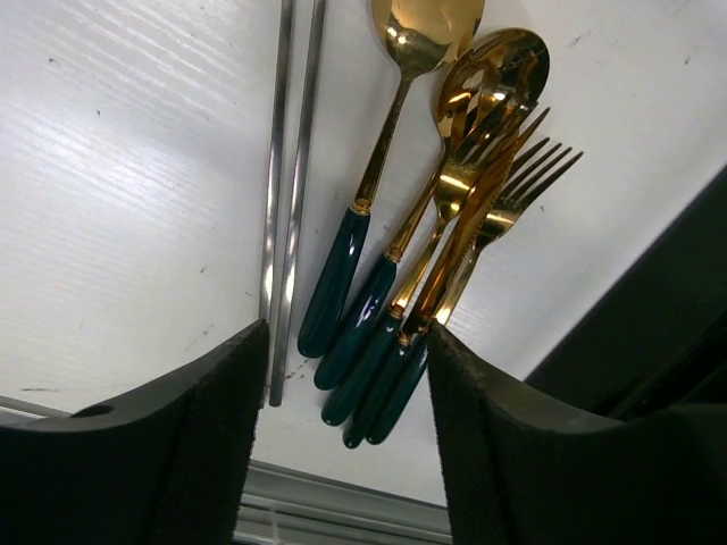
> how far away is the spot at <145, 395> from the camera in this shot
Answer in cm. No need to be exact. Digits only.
9
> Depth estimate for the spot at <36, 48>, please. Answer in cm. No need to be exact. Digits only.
15
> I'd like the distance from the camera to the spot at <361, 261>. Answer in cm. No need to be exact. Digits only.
21
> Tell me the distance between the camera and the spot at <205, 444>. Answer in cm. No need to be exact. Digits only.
9
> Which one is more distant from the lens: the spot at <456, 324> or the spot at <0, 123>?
spot at <456, 324>
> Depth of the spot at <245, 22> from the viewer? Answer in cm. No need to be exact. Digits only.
15
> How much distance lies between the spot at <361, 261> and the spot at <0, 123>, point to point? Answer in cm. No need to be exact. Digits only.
15
